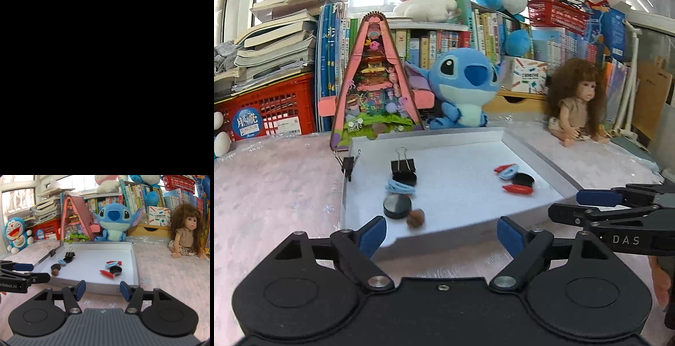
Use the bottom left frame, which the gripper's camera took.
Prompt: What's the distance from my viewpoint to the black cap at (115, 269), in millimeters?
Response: 259 mm

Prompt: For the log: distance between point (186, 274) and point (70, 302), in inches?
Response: 12.6 in

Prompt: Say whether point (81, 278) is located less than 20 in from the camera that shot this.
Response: Yes

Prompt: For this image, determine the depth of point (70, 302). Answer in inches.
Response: 2.5 in

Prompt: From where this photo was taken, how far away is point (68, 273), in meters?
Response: 0.269 m

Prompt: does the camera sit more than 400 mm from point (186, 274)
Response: No

